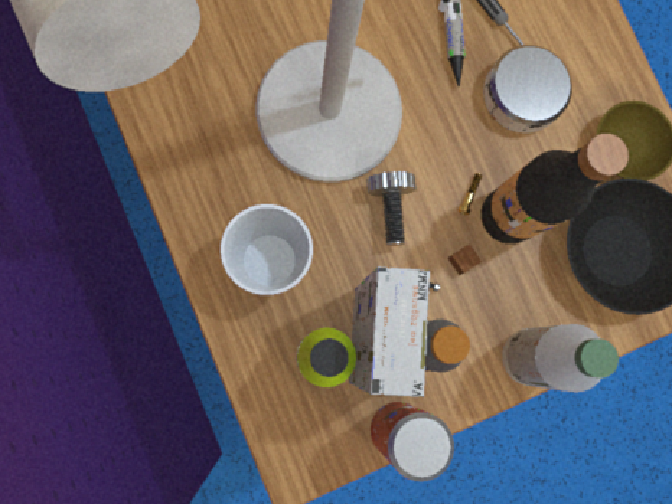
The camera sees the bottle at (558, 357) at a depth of 582 millimetres.
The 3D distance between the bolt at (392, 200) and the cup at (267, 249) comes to 131 millimetres.
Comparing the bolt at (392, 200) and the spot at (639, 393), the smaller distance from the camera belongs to the bolt at (392, 200).
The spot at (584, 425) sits 1656 millimetres from the camera.
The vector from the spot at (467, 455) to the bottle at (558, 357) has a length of 1120 millimetres.
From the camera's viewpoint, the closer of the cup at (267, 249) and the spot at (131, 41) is the spot at (131, 41).
